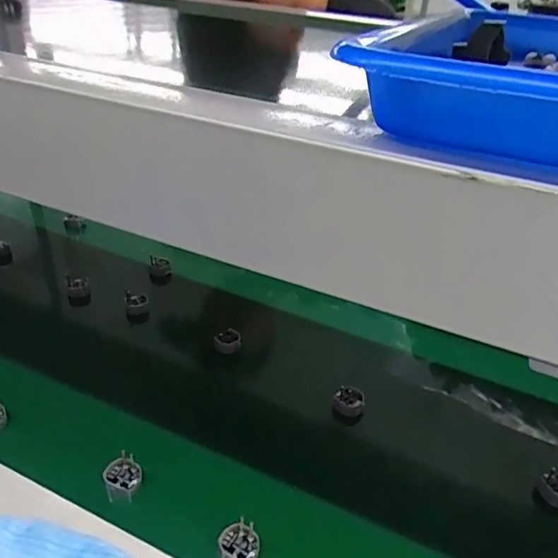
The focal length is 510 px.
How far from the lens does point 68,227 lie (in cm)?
76.1

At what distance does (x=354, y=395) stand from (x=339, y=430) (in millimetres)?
427

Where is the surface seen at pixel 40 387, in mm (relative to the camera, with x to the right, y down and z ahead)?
(-234, 106, 503)

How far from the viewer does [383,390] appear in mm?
843

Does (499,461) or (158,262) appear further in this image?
(499,461)

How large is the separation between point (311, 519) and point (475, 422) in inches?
20.17

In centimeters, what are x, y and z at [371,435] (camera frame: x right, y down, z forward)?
(15.7, 26.6, 87.0)

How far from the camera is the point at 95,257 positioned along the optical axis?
809 millimetres

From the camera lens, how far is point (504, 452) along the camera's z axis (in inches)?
32.29

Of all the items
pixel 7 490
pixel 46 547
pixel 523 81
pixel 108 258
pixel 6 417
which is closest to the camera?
pixel 523 81

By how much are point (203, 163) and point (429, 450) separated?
754 mm

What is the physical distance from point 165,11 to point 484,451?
31.01 inches

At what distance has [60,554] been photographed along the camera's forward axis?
0.317 metres

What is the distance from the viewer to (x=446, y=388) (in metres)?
0.678

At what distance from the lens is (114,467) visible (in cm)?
40.9

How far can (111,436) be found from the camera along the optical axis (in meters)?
0.487

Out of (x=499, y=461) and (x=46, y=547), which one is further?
(x=499, y=461)

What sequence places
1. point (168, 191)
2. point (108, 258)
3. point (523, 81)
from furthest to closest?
point (108, 258) > point (168, 191) > point (523, 81)

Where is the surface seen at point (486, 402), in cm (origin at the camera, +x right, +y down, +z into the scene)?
(26.7, 15.9, 65.9)

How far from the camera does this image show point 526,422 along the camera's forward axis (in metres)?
0.659

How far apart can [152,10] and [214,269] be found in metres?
0.312

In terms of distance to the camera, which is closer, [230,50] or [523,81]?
[523,81]

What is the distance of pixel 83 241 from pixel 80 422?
355mm
